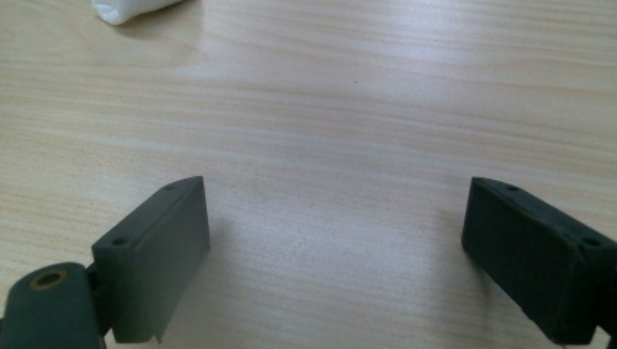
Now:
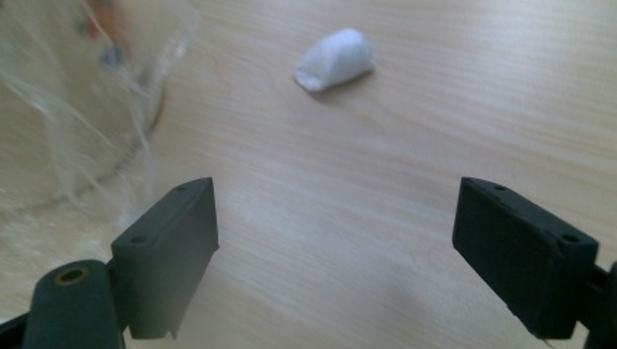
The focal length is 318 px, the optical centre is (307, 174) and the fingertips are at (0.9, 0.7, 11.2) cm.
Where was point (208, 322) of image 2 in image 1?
out of view
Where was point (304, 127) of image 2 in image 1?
[107, 66]
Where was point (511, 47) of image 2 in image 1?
out of view
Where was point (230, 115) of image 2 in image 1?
[8, 66]
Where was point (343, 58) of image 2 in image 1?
out of view
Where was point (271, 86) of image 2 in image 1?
[67, 27]
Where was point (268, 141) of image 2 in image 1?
[57, 89]
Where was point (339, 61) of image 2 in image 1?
out of view
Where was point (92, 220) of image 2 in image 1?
out of view
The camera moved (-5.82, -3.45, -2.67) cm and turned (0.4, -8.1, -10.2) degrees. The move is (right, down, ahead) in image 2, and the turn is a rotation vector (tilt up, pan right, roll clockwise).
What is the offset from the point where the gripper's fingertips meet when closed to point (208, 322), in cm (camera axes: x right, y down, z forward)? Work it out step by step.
Same point in image 1: out of view, so can't triangulate
Depth by eye ≈ 13.2 cm
Right of the camera = (x - centre x) · depth / focal length = (208 - 307) · 13.2 / 318 = -4.1 cm
Down from the camera = (y - centre y) · depth / focal length = (322 - 174) · 13.2 / 318 = 6.1 cm
Offset = (right, down, depth) - fingertips = (-4.1, 6.1, 13.2) - (0.9, 0.7, 11.2) = (-5.0, 5.4, 2.0) cm
Is that point where the fingertips would close? no
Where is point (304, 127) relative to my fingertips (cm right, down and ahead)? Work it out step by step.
Same point in image 1: (107, 66)
Lens distortion: small
Corrected for the turn = (107, 66) rotated by (-0.4, 8.1, 10.2) degrees = (185, 48)
Parallax in x = 185 - 304 = -119 px
Pixels from centre = 185 - 307 = -122 px
Depth = (focal length · move right - pixels from centre · move ahead) / parallax = (318 · (-5.82) - (-122) · (-2.67)) / (-119) = (-1850.76 - 325.74) / (-119) = -2176.5 / (-119) = 18.3 cm
Right of the camera = (x - centre x) · depth / focal length = (304 - 307) · 18.3 / 318 = -0.2 cm
Down from the camera = (y - centre y) · depth / focal length = (127 - 174) · 18.3 / 318 = -2.7 cm
Offset = (right, down, depth) - fingertips = (-0.2, -2.7, 18.3) - (0.9, 0.7, 11.2) = (-1.1, -3.4, 7.1) cm
Is that point where the fingertips would close? no
